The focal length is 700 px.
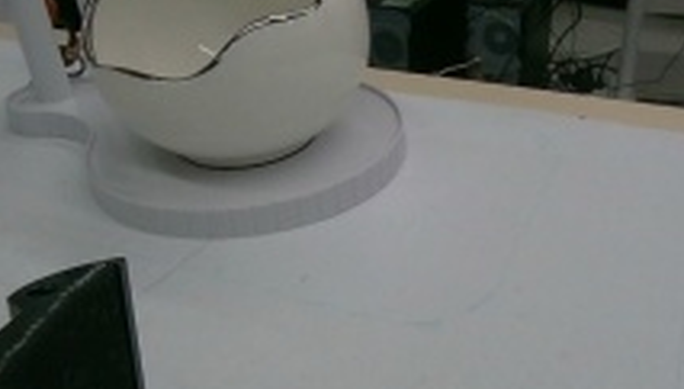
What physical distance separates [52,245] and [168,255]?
57mm

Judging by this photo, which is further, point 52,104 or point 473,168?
point 52,104

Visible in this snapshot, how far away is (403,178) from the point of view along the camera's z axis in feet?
1.157

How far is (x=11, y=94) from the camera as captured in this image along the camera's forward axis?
1.504 feet

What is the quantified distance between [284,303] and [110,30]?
0.562 ft

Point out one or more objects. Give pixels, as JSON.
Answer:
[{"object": "bowl", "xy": [229, 30]}]

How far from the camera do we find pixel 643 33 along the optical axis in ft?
7.641

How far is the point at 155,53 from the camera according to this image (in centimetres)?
37.5

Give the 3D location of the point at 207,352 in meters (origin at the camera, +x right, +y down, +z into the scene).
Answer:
(-0.049, 0.058, 0.254)

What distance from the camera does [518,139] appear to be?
37.9cm

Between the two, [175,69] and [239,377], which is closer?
[239,377]

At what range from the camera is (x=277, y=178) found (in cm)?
33.5

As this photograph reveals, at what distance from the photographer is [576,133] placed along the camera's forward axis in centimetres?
38.1

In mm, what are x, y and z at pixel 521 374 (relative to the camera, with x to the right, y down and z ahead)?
(61, 61, 230)

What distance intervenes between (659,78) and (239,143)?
2.048 meters

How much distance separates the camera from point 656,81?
206.1 centimetres

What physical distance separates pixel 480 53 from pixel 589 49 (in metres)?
0.633
